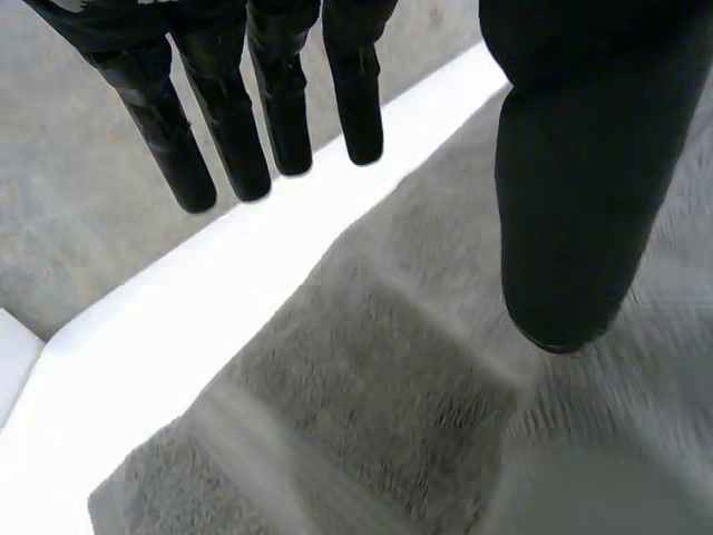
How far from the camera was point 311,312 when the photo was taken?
0.286 m

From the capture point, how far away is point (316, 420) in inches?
8.49

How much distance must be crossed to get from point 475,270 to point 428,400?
8.8 cm

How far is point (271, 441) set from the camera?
0.717 feet

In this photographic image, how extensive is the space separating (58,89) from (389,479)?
0.625 metres

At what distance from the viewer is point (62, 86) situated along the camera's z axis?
0.550 metres

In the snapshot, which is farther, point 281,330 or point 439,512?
point 281,330

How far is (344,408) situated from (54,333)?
23.94 inches

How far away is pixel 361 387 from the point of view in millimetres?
220

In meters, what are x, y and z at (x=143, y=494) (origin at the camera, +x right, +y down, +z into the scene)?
(-0.112, 0.116, 0.226)

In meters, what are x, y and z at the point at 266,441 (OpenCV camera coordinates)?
(-0.046, 0.086, 0.220)

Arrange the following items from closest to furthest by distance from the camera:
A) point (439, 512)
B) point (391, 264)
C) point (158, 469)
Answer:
point (439, 512) < point (158, 469) < point (391, 264)

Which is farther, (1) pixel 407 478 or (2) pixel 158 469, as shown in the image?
(2) pixel 158 469

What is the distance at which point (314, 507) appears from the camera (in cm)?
18.3

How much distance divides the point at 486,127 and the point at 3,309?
66.6 cm

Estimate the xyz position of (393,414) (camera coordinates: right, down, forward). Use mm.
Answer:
(17, 66, 203)

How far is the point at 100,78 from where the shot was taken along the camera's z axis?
0.562m

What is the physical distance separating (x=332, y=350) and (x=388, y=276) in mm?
61

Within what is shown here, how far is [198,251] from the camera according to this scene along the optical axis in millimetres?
585

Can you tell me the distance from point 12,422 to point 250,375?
14.02 inches

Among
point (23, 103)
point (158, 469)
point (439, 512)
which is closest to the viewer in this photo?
point (439, 512)

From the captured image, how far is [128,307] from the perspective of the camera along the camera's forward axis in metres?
0.547

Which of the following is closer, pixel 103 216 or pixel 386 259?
pixel 386 259
